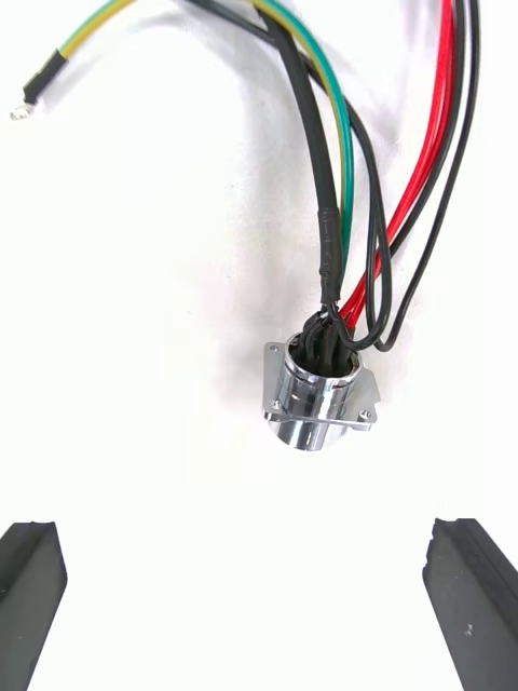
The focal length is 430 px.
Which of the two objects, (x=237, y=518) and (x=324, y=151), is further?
(x=237, y=518)

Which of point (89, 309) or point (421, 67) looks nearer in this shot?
point (421, 67)

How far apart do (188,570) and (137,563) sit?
0.070 ft

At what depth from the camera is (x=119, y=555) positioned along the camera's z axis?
17.1cm

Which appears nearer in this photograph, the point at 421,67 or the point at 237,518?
the point at 421,67

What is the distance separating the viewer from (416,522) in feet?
0.476

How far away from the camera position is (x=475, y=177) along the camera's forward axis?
0.119 m

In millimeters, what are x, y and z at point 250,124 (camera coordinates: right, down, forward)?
(-1, -66, 127)

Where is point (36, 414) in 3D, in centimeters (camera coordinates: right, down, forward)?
(-8.5, 2.7, 16.3)

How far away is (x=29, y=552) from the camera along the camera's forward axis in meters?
0.083

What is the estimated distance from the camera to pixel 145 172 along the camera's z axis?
13.5cm

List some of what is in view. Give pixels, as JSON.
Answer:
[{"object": "ring lug", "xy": [19, 109]}]

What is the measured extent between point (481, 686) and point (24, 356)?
16.3cm

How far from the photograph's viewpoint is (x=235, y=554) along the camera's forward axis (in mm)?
161

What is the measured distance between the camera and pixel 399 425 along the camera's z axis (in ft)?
0.455

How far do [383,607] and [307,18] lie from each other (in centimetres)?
19.5

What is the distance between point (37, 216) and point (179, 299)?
5.8cm

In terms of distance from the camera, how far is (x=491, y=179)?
0.119m
